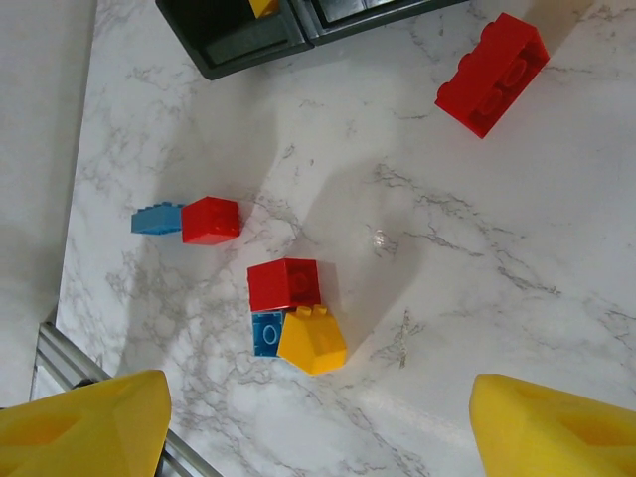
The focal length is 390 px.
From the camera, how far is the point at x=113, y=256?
19.3 inches
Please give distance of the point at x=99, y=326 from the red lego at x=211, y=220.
11.9 inches
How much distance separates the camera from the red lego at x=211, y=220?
12.3 inches
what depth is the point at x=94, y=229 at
21.1 inches
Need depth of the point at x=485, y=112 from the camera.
7.5 inches
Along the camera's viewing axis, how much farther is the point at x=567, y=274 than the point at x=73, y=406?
4.2 inches
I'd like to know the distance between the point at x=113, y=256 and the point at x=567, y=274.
19.1 inches
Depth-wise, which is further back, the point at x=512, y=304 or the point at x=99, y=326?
the point at x=99, y=326
